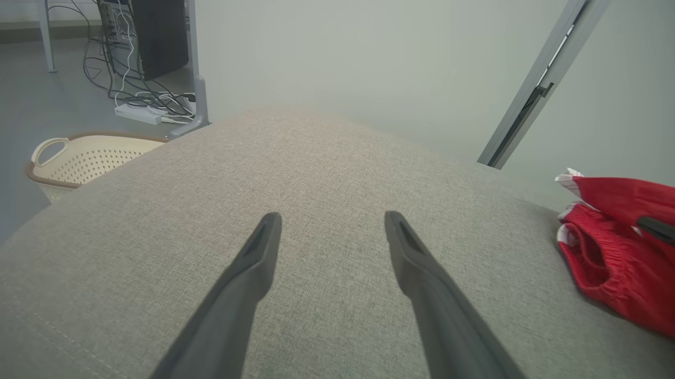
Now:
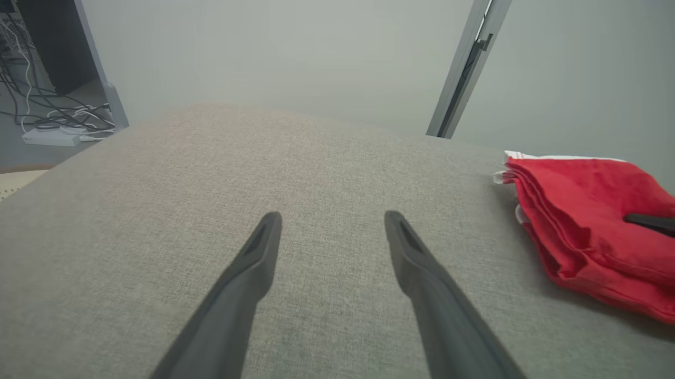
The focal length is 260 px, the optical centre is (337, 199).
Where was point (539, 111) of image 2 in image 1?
[590, 160]
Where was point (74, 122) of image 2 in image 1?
[158, 104]
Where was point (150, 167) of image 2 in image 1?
[265, 148]
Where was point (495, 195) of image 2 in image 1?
[542, 220]
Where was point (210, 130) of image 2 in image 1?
[305, 128]
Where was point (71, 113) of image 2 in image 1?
[156, 96]
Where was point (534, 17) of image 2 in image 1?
[597, 73]
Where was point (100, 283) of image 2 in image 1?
[245, 219]
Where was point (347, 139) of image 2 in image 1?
[415, 154]
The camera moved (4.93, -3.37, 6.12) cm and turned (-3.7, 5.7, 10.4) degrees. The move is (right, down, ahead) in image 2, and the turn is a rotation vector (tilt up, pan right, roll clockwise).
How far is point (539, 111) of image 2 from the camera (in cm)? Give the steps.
Match in image 1: (590, 160)
Lens distortion: too large to triangulate
Depth by eye ~ 61.4 cm
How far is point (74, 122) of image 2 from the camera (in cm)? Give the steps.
Match in image 1: (158, 104)
Lens distortion: too large to triangulate
Depth by eye ~ 99.7 cm
